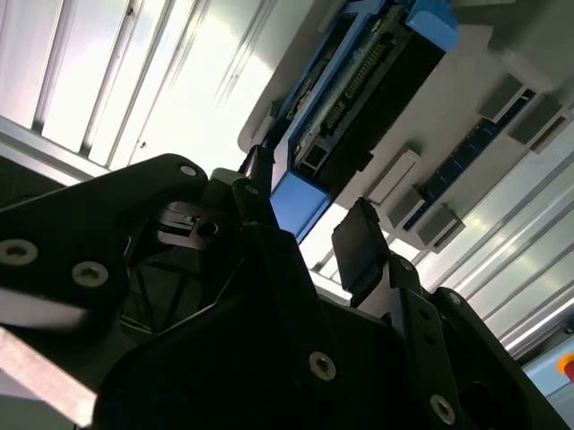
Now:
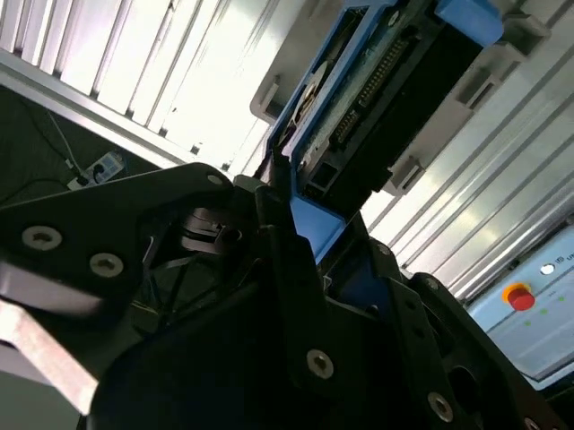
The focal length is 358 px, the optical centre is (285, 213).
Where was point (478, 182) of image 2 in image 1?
[535, 227]
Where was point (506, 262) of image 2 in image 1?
[563, 318]
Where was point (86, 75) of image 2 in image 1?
[25, 102]
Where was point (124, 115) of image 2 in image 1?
[78, 153]
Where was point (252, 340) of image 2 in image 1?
on the gripper
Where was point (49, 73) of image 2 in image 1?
out of view
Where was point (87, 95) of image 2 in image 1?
[28, 128]
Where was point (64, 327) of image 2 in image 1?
on the gripper
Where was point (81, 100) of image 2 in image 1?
[21, 136]
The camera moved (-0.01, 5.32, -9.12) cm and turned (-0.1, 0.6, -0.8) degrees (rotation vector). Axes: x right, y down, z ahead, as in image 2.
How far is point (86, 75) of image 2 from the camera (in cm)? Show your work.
In image 1: (25, 102)
Lens distortion: small
Without the rotation = (25, 102) rotated by (0.1, -0.6, 0.8) degrees = (21, 97)
Shift in x = 21 − 86 = -65 px
Pixels from centre = 21 − 285 = -264 px
Depth = (focal length × move right − pixels from centre × move ahead) ÷ shift = (358 × (-0.01) − (-264) × (-9.12)) ÷ (-65) = (-3.58 − 2407.68) ÷ (-65) = -2411.26 ÷ (-65) = 37.1 cm
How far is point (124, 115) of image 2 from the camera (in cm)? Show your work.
In image 1: (78, 153)
Lens distortion: small
Without the rotation = (78, 153) rotated by (0.1, -0.6, 0.8) degrees = (74, 149)
Shift in x = 74 − 124 = -50 px
Pixels from centre = 74 − 285 = -211 px
Depth = (focal length × move right − pixels from centre × move ahead) ÷ shift = (358 × (-0.01) − (-211) × (-9.12)) ÷ (-50) = (-3.58 − 1924.32) ÷ (-50) = -1927.9 ÷ (-50) = 38.6 cm
